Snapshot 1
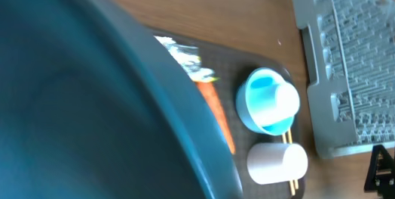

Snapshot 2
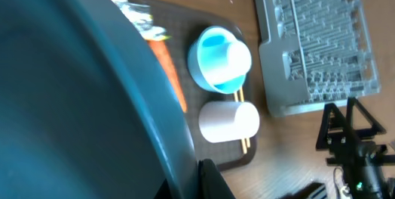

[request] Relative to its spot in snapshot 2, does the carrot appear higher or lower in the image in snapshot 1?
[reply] Lower
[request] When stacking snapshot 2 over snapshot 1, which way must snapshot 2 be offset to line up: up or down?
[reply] Down
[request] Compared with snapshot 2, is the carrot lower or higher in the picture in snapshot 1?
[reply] Lower
